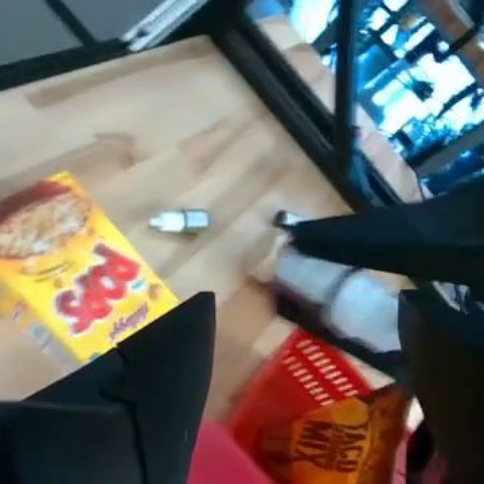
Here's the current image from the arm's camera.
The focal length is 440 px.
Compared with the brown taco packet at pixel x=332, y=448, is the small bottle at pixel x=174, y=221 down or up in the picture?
Up.
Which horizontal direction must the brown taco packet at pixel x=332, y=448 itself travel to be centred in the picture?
Left.
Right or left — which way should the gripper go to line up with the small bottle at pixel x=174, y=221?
Left.
